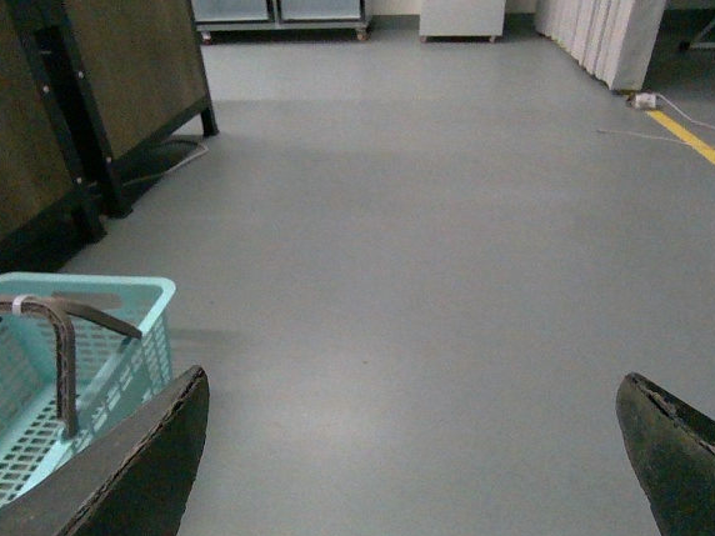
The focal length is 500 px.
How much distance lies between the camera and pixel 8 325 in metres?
0.744

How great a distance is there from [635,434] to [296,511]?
645 mm

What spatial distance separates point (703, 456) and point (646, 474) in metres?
0.015

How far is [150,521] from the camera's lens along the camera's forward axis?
0.255 ft

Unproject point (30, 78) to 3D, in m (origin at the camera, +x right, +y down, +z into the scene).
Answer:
(-0.677, -0.394, 1.049)

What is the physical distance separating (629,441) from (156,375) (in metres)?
0.710

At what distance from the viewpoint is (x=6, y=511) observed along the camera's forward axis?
64 mm

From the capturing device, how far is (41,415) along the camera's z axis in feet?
2.513

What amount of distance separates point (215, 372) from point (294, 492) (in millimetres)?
273

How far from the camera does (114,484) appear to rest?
0.069 m

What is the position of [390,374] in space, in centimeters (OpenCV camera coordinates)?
(5.7, 18.1, 84.6)

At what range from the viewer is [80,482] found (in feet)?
0.222

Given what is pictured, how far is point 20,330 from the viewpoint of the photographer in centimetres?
75.5

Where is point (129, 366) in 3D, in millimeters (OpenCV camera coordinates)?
(-290, 126, 637)

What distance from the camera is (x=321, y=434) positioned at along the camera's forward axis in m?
0.751

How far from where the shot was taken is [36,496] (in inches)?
2.60
